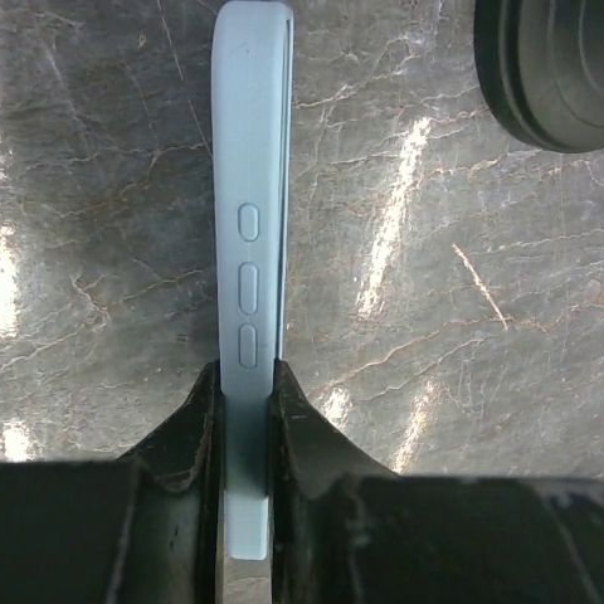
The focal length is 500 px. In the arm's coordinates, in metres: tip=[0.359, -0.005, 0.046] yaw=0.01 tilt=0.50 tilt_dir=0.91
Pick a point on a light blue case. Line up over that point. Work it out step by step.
Light blue case: at (252, 53)
Where the gripper would land: (217, 307)
Error right in the picture ≈ -0.008 m, after correcting for the viewing angle (in raw pixels, the point is right of the landing spot)
Error up in the picture ≈ 0.086 m
Picture right, in the arm's axes = (cos(yaw), sin(yaw)) = (cos(0.01), sin(0.01)) = (1.000, 0.010)
Picture up, in the arm's axes = (-sin(yaw), cos(yaw)) = (-0.010, 1.000)
Move = error right × picture right + error up × picture up = -0.008 × (1.000, 0.010) + 0.086 × (-0.010, 1.000) = (-0.009, 0.086) m
Target = tip + move = (0.359, -0.005) + (-0.009, 0.086) = (0.350, 0.081) m
Distance to move = √((-0.009)² + 0.086²) = 0.086 m
Lined up before the move (within 0.02 m)? 0.086 ≥ 0.02, so no
